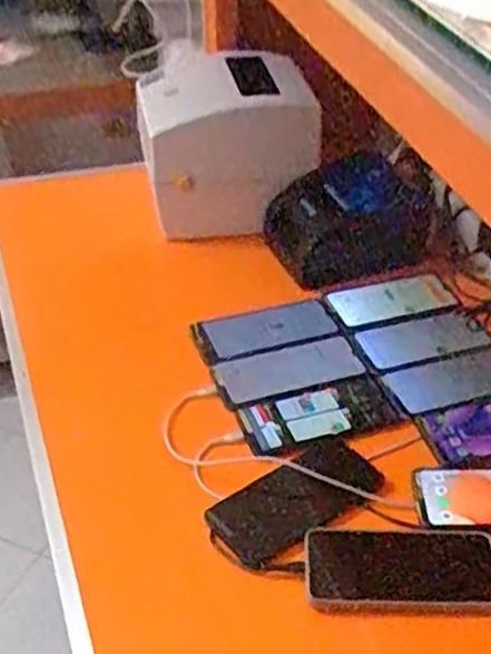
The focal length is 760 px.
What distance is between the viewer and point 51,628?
1.479 meters

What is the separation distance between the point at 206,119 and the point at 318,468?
48.7cm

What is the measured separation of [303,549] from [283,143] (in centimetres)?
56.2

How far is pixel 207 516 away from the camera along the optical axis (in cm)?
68.3

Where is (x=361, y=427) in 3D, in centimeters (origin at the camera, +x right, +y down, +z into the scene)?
(12.2, 10.7, 78.7)

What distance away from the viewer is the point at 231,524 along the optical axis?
0.677m

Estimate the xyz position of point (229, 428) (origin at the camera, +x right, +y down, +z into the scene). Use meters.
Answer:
(-0.015, 0.106, 0.777)

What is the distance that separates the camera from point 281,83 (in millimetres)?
1010

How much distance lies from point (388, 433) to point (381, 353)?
0.135 m

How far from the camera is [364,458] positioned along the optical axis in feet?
2.358

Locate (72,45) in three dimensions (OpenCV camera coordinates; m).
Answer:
(-0.413, -0.660, 2.097)

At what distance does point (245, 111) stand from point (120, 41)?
83.1 centimetres

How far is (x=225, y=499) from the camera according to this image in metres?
0.695

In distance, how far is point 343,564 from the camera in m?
0.628

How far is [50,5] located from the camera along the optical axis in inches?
78.24

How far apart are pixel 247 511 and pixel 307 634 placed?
12.8 centimetres

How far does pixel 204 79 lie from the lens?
1.025 m

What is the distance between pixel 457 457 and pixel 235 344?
0.281m
